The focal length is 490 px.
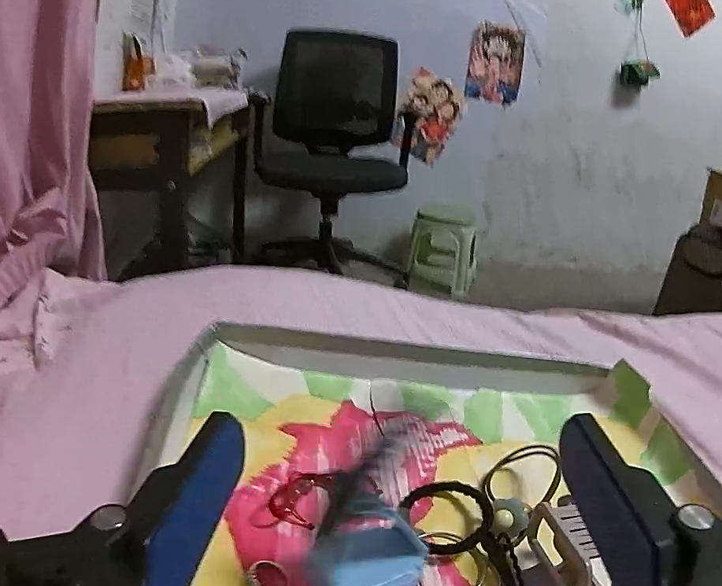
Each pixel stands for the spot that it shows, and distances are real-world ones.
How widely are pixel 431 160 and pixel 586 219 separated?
0.853m

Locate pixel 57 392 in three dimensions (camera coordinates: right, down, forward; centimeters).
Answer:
(-21.5, 6.9, 28.7)

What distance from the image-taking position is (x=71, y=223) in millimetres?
758

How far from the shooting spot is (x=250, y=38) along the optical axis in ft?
5.640

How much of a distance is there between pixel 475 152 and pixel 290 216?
2.787 ft

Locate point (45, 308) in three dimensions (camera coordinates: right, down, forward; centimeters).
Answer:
(-43.2, 2.1, 56.0)

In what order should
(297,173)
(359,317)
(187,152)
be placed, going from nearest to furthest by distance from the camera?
(359,317) < (187,152) < (297,173)

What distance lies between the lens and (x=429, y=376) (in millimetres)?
365

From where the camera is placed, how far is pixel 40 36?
56.9cm

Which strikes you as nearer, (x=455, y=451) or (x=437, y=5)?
(x=455, y=451)

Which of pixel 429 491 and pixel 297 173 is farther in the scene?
pixel 297 173

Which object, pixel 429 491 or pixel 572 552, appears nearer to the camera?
pixel 572 552

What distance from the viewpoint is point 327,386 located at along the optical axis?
34.2cm

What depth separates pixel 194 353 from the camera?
0.986ft

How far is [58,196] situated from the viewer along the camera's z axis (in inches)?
28.09

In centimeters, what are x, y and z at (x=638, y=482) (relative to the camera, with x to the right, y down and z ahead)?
(5.4, 3.7, 7.8)

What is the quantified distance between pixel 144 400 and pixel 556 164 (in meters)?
2.164

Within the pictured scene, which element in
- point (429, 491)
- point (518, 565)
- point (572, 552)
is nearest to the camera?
point (572, 552)

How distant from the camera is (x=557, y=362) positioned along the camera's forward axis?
14.92 inches

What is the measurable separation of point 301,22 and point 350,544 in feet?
6.386

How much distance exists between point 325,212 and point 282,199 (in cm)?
45.4

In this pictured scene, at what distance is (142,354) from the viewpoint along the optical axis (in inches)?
13.67

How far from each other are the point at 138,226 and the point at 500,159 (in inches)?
59.85
